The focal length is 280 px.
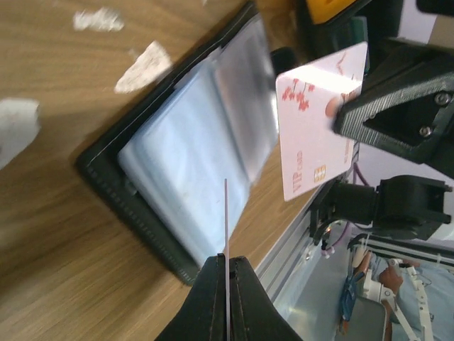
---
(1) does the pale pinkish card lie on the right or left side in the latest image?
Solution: Right.
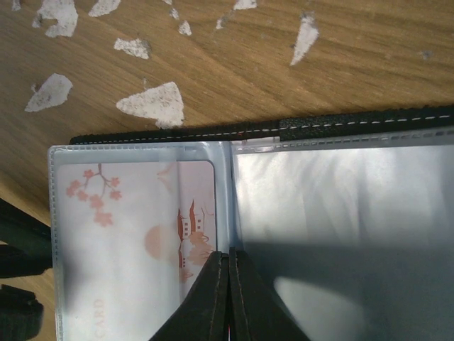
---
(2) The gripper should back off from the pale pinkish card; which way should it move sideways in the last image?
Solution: Right.
